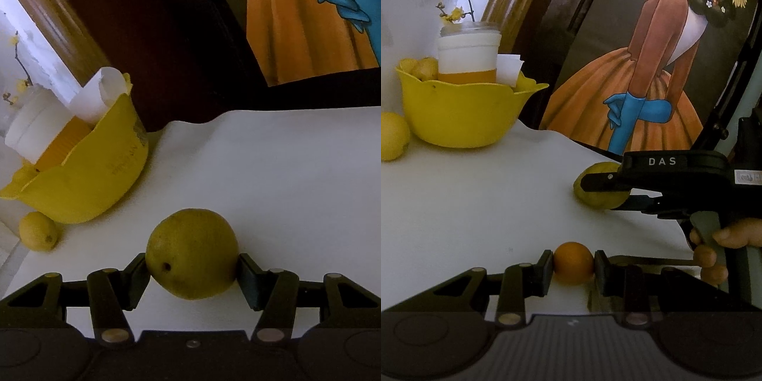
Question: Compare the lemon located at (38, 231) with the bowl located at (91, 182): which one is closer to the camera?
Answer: The bowl is in front.

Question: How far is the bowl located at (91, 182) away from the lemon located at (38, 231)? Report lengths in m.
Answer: My estimate is 0.122 m.

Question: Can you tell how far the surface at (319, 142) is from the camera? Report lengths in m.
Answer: Close to 0.213 m.

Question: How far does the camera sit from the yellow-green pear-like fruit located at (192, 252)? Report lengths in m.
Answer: The camera is 0.119 m from the yellow-green pear-like fruit located at (192, 252).

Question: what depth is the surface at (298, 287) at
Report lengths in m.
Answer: It's roughly 0.084 m from the lens.

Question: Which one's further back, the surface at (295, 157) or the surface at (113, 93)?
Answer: The surface at (113, 93) is the farther one.

